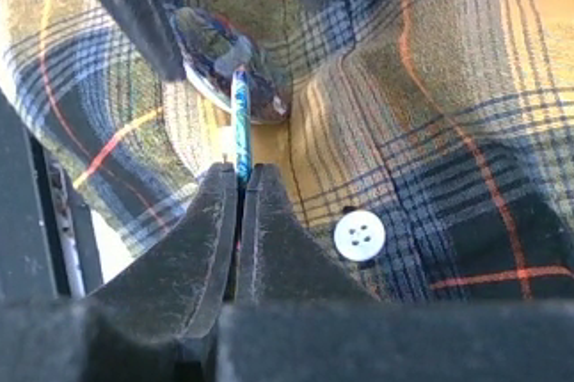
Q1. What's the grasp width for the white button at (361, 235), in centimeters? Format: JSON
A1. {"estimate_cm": 1.3}

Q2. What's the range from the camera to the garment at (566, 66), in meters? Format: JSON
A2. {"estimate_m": 0.160}

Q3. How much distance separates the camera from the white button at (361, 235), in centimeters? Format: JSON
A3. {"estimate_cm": 17.8}

